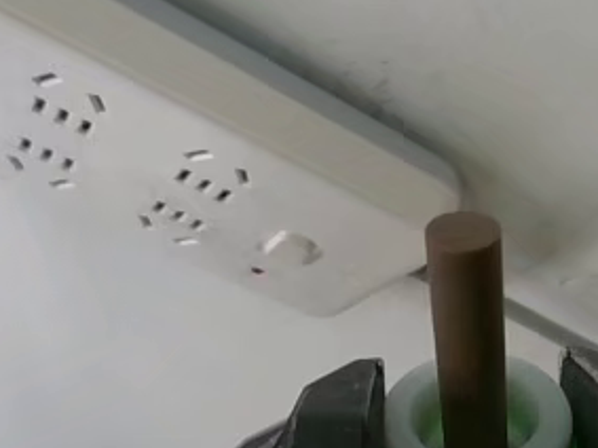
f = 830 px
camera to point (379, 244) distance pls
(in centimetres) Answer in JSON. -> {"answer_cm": 25.2}
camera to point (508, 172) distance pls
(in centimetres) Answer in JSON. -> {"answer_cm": 25.1}
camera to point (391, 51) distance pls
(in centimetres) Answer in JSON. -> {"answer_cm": 22.9}
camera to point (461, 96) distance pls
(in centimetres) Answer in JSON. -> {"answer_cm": 23.3}
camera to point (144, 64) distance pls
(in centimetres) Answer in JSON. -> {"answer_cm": 21.8}
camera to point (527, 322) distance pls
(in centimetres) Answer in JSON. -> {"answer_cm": 31.9}
